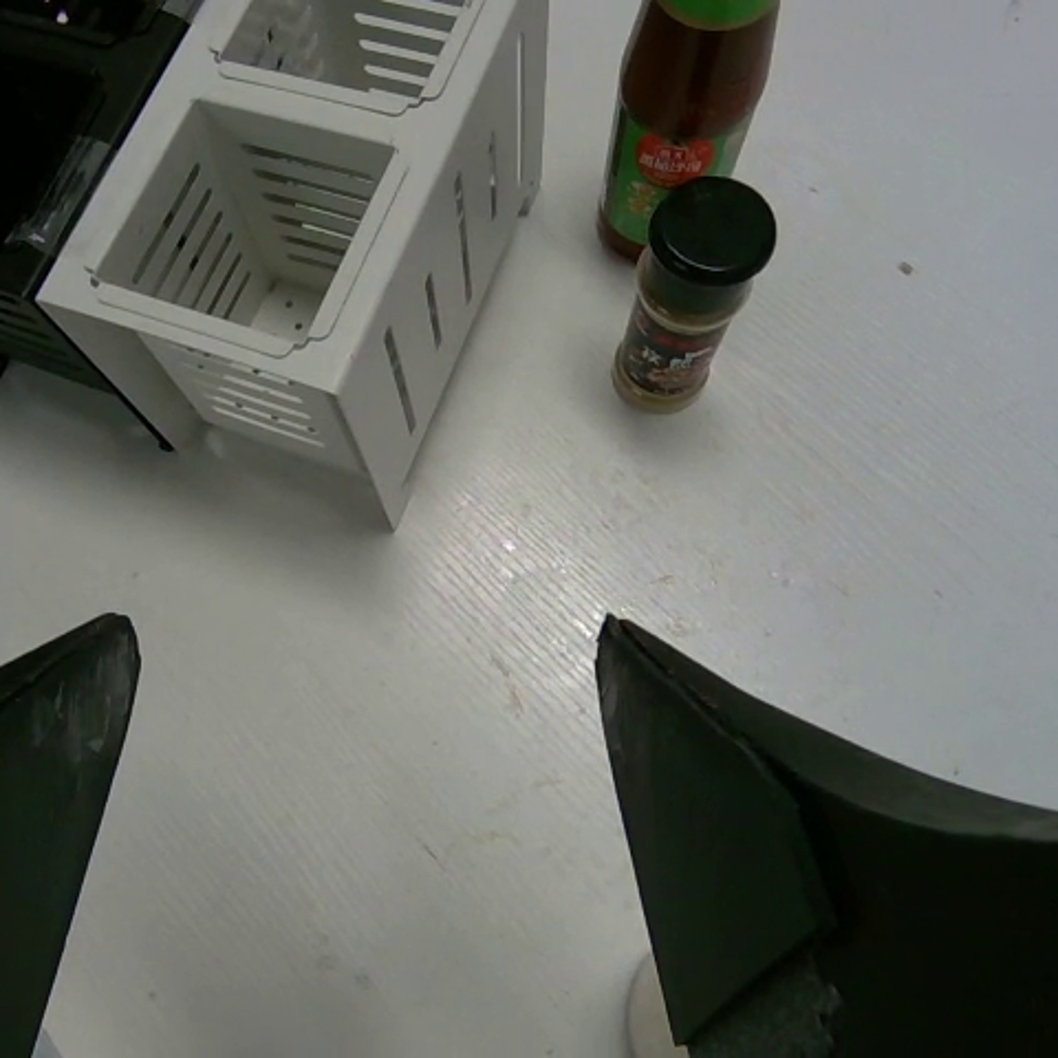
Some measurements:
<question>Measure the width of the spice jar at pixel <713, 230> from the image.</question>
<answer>3.7 cm.</answer>
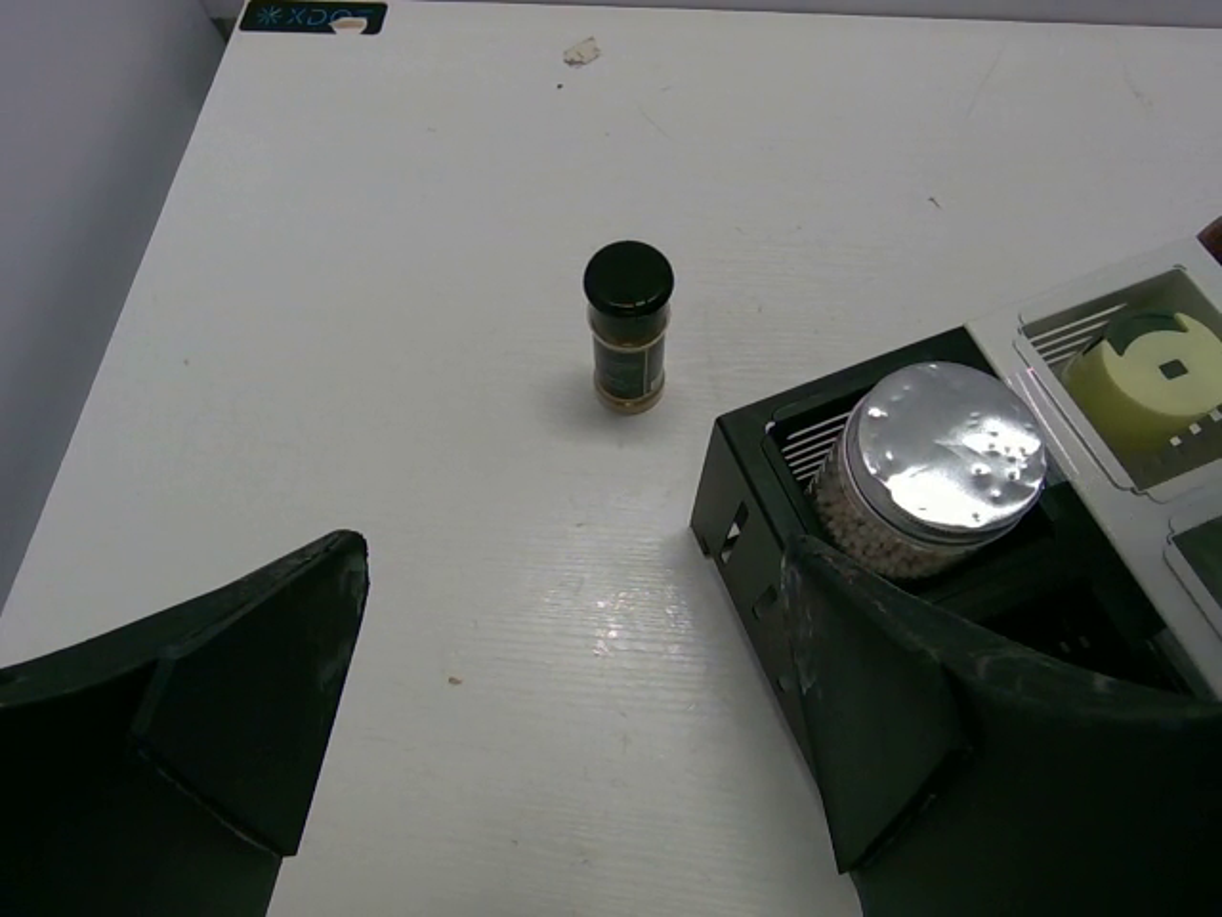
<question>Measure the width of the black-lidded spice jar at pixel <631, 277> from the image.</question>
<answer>3.6 cm.</answer>
